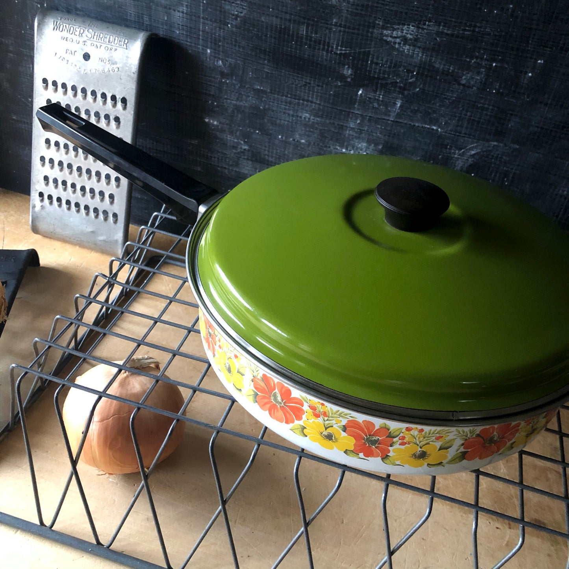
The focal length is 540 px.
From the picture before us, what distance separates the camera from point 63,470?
0.66 meters

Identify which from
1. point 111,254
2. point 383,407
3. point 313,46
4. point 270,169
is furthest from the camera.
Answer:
point 111,254

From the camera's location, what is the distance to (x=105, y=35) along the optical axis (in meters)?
0.81

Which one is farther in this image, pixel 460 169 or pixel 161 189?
pixel 460 169

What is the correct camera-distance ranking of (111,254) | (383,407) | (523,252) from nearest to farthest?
(383,407) < (523,252) < (111,254)

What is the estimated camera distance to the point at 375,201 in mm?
508

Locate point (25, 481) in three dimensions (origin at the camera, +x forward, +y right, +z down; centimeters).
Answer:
(65, -31, 23)

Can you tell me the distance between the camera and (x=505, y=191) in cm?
57

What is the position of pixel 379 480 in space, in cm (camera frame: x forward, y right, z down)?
(45, 8, 16)

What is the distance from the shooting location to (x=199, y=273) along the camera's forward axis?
486 millimetres

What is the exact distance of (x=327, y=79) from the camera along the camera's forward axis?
762 millimetres

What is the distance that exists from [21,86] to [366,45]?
59 centimetres

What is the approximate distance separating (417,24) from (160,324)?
1.82ft

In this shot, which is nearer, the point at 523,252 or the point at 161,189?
the point at 523,252

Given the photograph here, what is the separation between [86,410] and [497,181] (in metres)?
0.62

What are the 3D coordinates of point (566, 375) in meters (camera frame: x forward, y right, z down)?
(0.41, 0.21, 0.07)

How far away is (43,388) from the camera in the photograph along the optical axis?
74cm

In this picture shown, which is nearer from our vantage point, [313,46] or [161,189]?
[161,189]

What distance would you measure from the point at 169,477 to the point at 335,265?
39 centimetres

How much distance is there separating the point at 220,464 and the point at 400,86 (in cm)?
55

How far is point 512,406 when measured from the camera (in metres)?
0.39

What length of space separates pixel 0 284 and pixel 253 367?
53cm

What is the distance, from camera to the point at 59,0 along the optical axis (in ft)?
2.72
